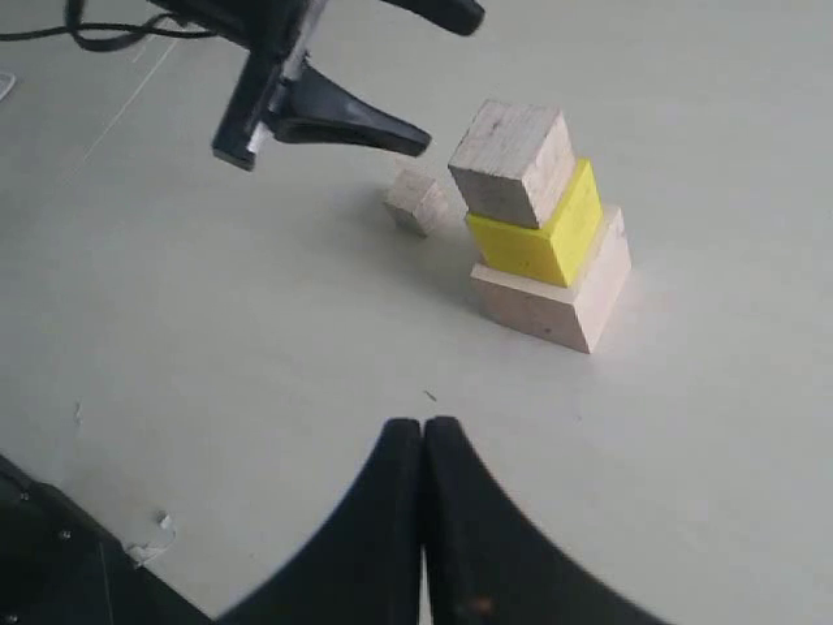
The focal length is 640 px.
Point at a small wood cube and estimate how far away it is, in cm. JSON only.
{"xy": [513, 162], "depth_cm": 34.7}
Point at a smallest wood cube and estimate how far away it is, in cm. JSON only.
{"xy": [414, 201], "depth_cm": 57.2}
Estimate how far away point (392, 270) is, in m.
0.59
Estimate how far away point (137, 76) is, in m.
0.94
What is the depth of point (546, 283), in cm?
42.8
